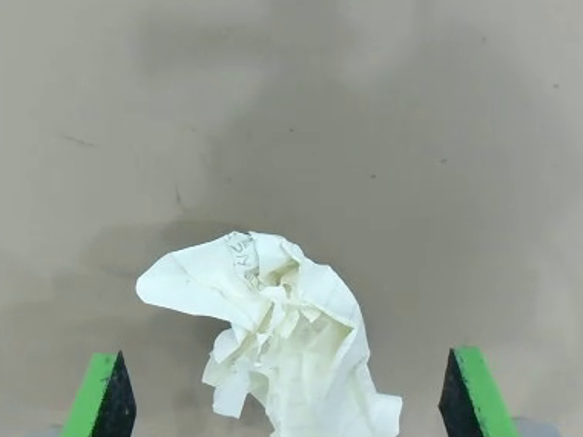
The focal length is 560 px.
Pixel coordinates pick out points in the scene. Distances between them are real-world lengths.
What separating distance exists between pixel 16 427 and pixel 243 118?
15.2cm

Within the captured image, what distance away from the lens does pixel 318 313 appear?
0.149 meters

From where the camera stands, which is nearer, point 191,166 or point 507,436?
point 507,436

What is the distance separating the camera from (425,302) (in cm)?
16.9

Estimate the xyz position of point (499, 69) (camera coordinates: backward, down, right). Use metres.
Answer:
(-0.145, -0.042, 0.058)

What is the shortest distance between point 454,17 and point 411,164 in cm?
4.3

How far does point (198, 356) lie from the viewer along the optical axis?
177 millimetres

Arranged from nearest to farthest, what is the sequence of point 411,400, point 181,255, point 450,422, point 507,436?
point 507,436 < point 450,422 < point 181,255 < point 411,400

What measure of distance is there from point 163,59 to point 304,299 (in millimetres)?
76

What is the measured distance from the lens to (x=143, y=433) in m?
0.189

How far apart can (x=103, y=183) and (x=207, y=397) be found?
8.0 cm

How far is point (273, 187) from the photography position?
0.158m

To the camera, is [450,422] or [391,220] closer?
[450,422]

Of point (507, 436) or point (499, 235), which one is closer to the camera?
point (507, 436)

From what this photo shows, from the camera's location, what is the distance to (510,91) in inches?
5.80

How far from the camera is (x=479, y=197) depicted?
6.20 inches

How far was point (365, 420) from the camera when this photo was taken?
6.09 inches

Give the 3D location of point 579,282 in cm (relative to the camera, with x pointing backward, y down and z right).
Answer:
(-16.6, 2.2, 9.5)

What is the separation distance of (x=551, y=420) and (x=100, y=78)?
0.195 m

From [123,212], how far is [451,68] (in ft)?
0.340

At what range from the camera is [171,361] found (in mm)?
178

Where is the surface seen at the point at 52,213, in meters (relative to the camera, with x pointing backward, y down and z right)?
(-0.162, -0.001, -0.074)

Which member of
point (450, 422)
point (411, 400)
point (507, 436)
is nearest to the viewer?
point (507, 436)
